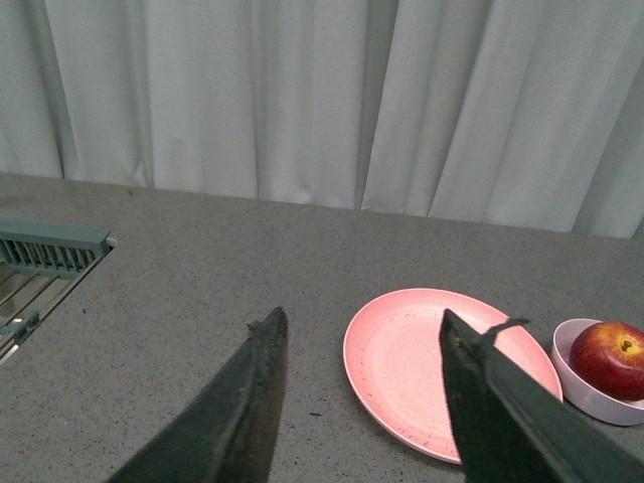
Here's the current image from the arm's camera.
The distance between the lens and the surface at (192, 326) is forty-nine centimetres.
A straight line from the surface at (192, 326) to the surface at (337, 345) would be eighteen centimetres long.
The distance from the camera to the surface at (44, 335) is forty-six centimetres.
